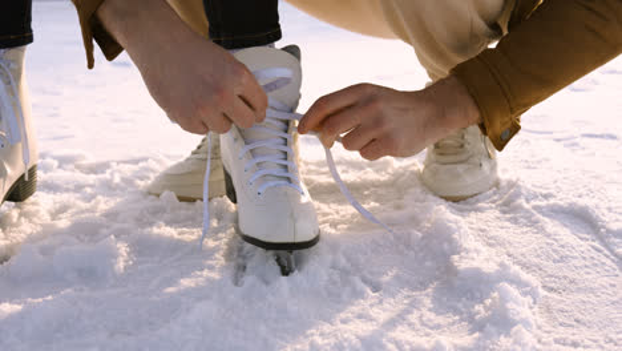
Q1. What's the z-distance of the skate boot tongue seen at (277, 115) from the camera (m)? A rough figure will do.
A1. 1.00 m.

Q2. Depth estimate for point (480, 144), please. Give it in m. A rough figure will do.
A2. 1.20 m.

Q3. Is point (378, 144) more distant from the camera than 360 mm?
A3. Yes.

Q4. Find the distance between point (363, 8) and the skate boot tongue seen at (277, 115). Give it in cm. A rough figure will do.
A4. 23 cm.

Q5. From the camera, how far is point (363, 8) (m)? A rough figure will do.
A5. 1.13 m.

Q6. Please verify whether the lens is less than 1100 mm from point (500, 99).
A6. Yes.

